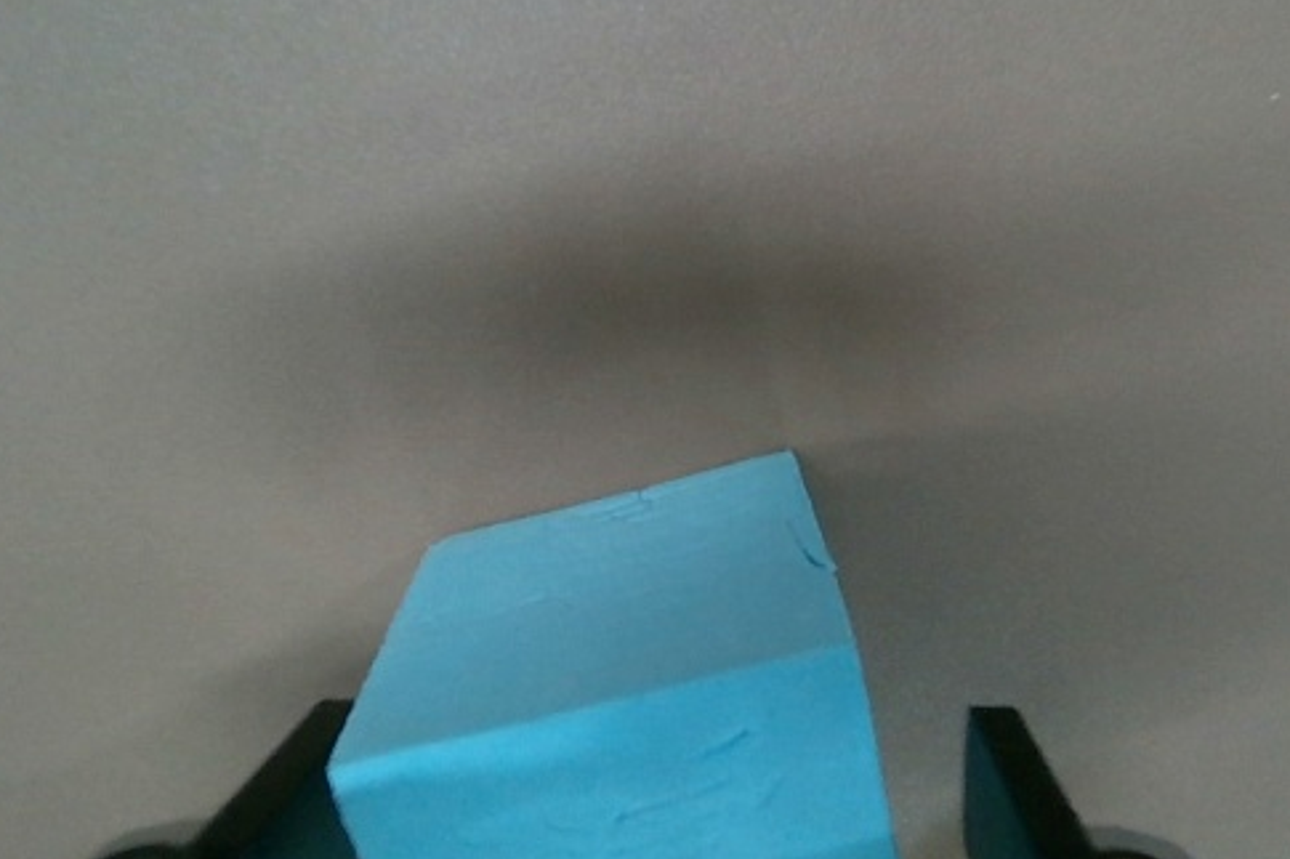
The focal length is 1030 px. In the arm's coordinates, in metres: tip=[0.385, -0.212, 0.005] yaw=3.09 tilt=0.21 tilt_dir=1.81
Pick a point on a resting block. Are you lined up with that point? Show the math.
Resting block: pixel (607, 753)
Where the gripper would land: (672, 678)
Gap right in the picture ~ -0.007 m
Gap up in the picture ~ 0.030 m, after correcting for the viewing angle (in raw pixels, the point is below the landing spot)
Picture right, in the arm's axes = (cos(yaw), sin(yaw)) = (cos(3.09), sin(3.09)) = (-0.999, 0.052)
Picture up, in the arm's axes = (-sin(yaw), cos(yaw)) = (-0.052, -0.999)
Move = gap right * picture right + gap up * picture up = -0.007 * (-0.999, 0.052) + 0.030 * (-0.052, -0.999) = (0.005, -0.030) m
Goal = tip + move = (0.385, -0.212) + (0.005, -0.030) = (0.390, -0.242) m
Length of the move = sqrt(0.005**2 + (-0.030)**2) = 0.030 m
Lined up (within 0.02 m)? 0.030 >= 0.02, so no
